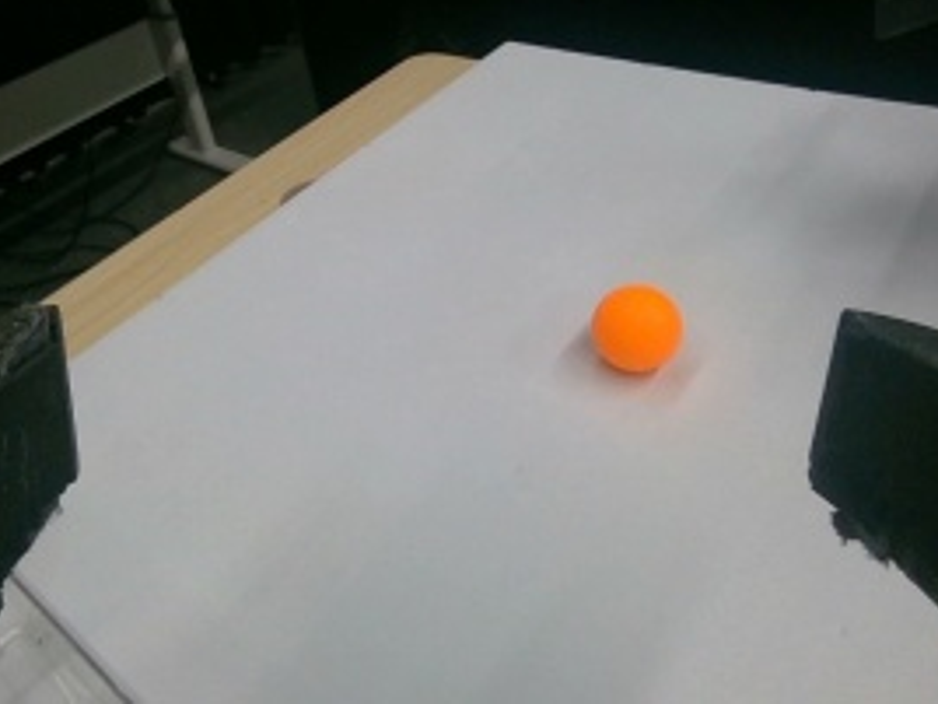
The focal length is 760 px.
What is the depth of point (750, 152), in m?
0.491
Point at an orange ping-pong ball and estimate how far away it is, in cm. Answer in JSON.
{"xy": [638, 316], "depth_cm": 33.9}
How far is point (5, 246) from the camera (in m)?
1.826
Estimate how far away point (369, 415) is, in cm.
36.7
